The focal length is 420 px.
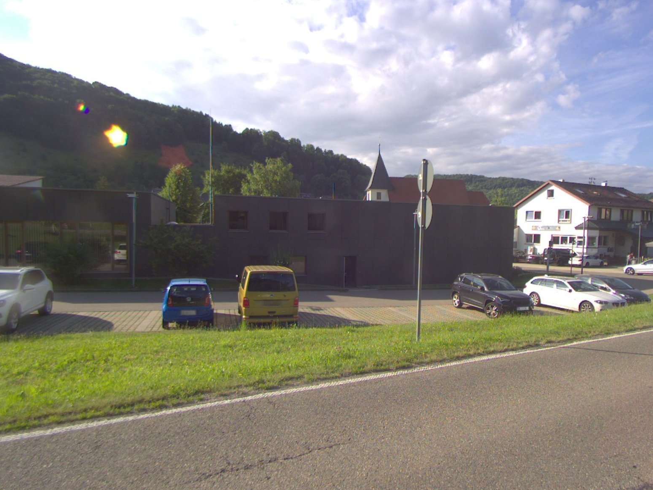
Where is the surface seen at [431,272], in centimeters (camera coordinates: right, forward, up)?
(771, 3001, -193)

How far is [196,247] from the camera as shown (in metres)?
24.0

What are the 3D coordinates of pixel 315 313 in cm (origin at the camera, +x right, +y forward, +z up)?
(-41, 1645, -258)

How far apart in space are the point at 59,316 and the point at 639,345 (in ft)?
53.6

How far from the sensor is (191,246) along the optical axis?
23554 millimetres

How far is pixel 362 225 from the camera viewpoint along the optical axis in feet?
93.7

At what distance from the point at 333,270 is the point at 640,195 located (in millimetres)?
52441

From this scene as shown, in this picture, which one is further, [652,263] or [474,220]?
[652,263]

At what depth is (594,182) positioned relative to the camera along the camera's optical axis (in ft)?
187

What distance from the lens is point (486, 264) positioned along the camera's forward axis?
31347 millimetres

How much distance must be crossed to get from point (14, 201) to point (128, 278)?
716cm

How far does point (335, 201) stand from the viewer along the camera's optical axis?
2803 cm

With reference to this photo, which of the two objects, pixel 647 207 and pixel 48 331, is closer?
pixel 48 331

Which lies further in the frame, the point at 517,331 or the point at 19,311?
the point at 19,311

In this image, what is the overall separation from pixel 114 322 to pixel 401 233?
19.9 meters

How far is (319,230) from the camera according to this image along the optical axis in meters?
27.8

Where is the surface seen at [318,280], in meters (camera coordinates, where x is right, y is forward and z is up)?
(-0.55, 28.07, -2.33)

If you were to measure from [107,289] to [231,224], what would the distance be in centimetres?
1067

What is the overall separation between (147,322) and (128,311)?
6.95ft

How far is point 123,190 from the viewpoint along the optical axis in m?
24.8

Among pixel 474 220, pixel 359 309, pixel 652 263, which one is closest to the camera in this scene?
pixel 359 309

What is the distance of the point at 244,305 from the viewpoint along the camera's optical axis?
43.3ft

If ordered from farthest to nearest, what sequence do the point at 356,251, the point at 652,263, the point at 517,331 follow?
the point at 652,263
the point at 356,251
the point at 517,331
